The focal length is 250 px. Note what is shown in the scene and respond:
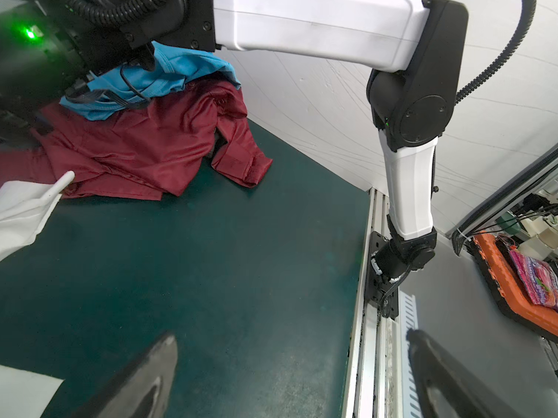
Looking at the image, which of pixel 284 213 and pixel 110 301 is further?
pixel 284 213

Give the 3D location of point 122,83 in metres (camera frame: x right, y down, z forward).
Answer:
(-0.241, -0.182, 0.399)

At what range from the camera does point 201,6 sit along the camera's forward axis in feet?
0.665

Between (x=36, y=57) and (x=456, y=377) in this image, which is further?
(x=36, y=57)

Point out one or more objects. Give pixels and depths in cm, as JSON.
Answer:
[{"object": "flat orange plastic case", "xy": [494, 265], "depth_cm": 66.8}]

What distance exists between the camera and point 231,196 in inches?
19.89

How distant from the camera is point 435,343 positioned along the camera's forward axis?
0.083 metres

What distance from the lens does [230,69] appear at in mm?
476

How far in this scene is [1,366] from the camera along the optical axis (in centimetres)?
24.3

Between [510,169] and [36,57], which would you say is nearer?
[36,57]

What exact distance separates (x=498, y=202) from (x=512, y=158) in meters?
0.126

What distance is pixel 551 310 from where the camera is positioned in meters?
0.588

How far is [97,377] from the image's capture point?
0.262m

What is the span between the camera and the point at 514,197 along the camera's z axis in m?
0.647

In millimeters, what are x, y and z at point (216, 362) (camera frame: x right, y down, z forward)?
(-75, 176, 310)

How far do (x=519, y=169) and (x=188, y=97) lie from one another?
0.821 m

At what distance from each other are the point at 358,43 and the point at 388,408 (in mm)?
434

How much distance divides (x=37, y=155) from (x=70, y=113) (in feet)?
0.253
